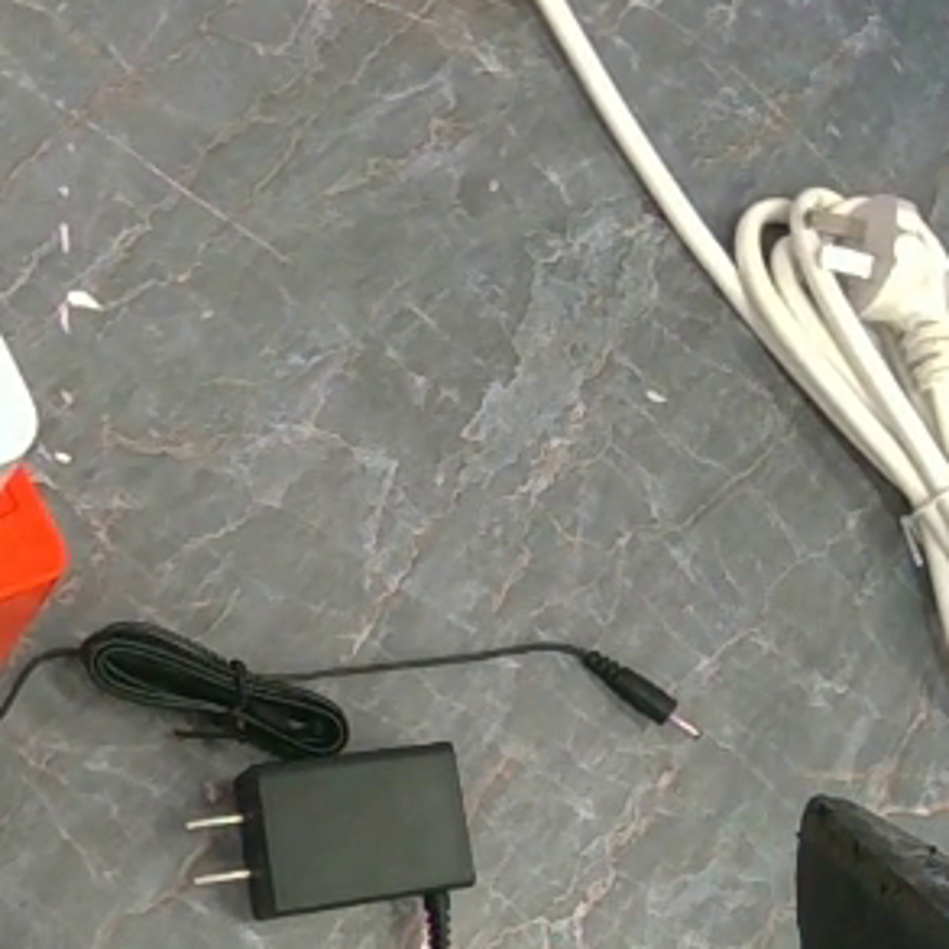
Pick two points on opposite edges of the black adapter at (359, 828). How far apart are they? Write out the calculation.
Actual span ~ 5.2 cm
Opposite edges: (239, 845), (464, 815)
Span in the image = sqrt((464 - 239)**2 + (845 - 815)**2) = 227 px
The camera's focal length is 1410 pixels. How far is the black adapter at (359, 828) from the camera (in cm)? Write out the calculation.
Distance from the camera = focal length * actual span / span in the image = 1410 * 5.2 / 227 = 32.3 cm
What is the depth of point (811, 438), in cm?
40.9
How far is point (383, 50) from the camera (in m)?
0.39
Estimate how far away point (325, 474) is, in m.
0.36
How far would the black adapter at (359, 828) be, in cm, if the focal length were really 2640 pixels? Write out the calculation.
Distance from the camera = focal length * actual span / span in the image = 2640 * 5.2 / 227 = 60.5 cm
